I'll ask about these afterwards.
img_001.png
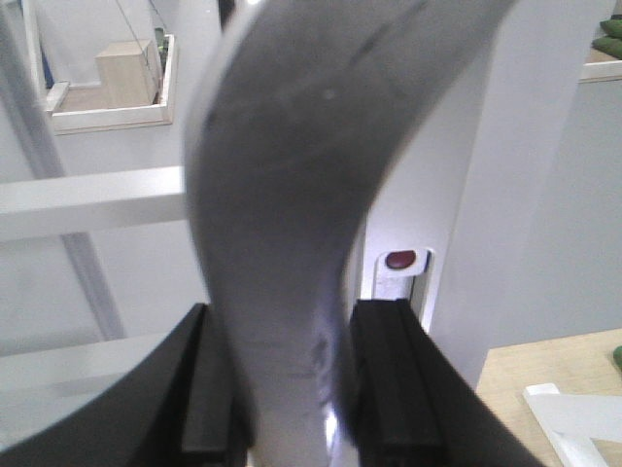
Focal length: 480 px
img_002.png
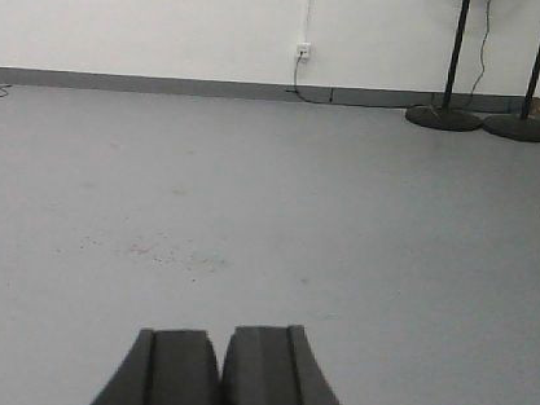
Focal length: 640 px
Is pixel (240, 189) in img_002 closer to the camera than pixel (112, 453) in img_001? no
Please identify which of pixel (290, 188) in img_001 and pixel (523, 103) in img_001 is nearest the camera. pixel (290, 188) in img_001
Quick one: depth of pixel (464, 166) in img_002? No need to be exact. 298 centimeters
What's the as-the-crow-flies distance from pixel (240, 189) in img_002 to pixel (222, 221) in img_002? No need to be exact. 30 centimeters
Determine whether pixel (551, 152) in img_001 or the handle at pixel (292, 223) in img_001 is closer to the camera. the handle at pixel (292, 223) in img_001
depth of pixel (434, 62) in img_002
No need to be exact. 380 centimeters
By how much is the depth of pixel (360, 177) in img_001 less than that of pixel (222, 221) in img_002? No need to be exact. 218 centimeters
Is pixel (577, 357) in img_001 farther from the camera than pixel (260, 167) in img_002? no
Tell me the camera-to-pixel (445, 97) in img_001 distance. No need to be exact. 18 centimeters
